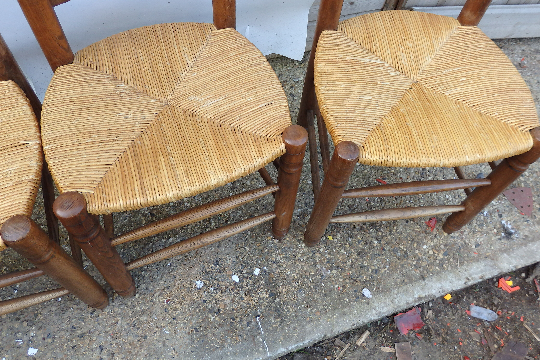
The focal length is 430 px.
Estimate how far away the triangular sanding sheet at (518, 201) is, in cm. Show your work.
Edge pixels: (502, 193), (532, 193)
True span ≈ 8.5 cm
Span in the image = 532 - 502 = 30 px
Distance = focal length × true span / span in the image = 430 × 8.5 / 30 = 121.8 cm
